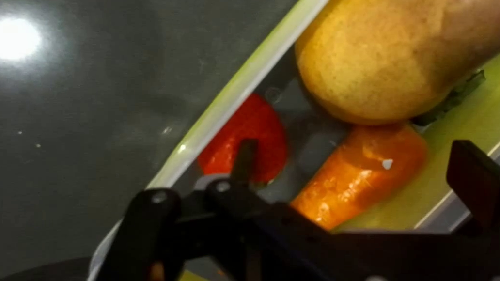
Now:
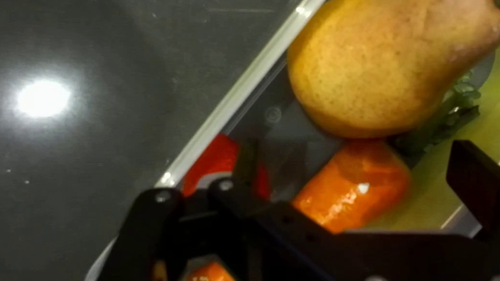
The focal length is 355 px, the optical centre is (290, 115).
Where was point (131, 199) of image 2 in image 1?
[142, 173]
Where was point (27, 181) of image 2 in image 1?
[38, 145]
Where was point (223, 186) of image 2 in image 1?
on the gripper
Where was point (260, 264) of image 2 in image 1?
on the gripper
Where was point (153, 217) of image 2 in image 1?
on the gripper
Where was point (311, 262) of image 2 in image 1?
on the gripper
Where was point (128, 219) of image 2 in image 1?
on the gripper
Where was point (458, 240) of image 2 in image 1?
on the gripper
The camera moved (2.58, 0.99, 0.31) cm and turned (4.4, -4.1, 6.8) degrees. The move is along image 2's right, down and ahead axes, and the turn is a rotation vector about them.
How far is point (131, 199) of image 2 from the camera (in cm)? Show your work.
Same point in image 1: (142, 173)
Lens distortion: small
Corrected for the turn = (142, 173) rotated by (-4.4, 4.1, -6.8) degrees = (178, 215)
Disparity in x = 178 - 131 = 47 px
Pixels from centre = 178 - 290 = -112 px
Depth = (focal length * move right - pixels from centre * move ahead) / disparity = (355 * 2.58 - (-112) * 0.31) / 47 = (915.9 - (-34.72)) / 47 = 950.62 / 47 = 20.2 cm
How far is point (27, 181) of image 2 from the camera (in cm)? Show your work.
Same point in image 1: (38, 145)
Lens distortion: small
Corrected for the turn = (38, 145) rotated by (-4.4, 4.1, -6.8) degrees = (78, 198)
Disparity in x = 78 - 27 = 51 px
Pixels from centre = 78 - 290 = -212 px
Depth = (focal length * move right - pixels from centre * move ahead) / disparity = (355 * 2.58 - (-212) * 0.31) / 51 = (915.9 - (-65.72)) / 51 = 981.62 / 51 = 19.2 cm
